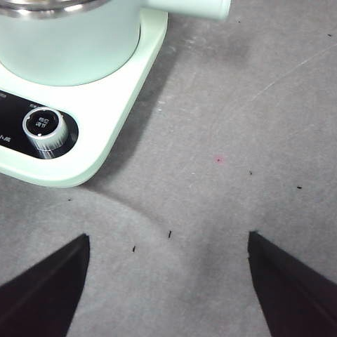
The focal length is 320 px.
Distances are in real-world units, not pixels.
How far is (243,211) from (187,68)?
0.641 feet

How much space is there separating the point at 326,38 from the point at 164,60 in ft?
0.770

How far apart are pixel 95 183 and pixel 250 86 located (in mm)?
228

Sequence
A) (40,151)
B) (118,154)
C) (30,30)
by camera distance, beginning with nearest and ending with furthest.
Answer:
(30,30), (40,151), (118,154)

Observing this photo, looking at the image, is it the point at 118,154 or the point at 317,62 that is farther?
the point at 317,62

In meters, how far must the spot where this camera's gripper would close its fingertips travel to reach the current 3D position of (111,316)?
0.190

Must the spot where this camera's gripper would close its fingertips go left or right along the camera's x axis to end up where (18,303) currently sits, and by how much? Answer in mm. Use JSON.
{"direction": "left", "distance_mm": 36}

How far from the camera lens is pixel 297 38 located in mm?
442

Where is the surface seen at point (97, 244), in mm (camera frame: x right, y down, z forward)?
(-68, 72, 301)

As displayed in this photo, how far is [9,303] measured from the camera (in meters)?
0.075

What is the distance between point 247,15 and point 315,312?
18.11 inches

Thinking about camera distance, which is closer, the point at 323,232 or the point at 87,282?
the point at 87,282

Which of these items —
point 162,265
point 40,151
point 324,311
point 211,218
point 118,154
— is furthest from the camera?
point 118,154

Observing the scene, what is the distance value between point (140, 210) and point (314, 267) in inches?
7.03

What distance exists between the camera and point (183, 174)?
340 millimetres

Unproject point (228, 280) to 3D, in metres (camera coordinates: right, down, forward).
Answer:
(0.056, 0.105, 0.298)

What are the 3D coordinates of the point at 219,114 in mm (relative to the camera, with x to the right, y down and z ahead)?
(61, -65, 377)

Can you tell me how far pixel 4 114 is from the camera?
0.288 m

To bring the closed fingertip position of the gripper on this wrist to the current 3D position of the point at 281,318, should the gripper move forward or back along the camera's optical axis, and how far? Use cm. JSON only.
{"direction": "back", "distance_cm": 2.9}

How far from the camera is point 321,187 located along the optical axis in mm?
347

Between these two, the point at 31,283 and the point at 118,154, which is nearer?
the point at 31,283

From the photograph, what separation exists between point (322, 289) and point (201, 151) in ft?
0.911

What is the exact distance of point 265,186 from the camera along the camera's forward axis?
13.46 inches

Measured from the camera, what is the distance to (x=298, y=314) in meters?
0.083

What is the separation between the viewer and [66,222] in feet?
1.009

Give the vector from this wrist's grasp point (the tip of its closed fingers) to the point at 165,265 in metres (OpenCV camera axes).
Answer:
(-0.003, 0.062, 0.175)

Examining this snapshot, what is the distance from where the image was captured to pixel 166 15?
36.2cm
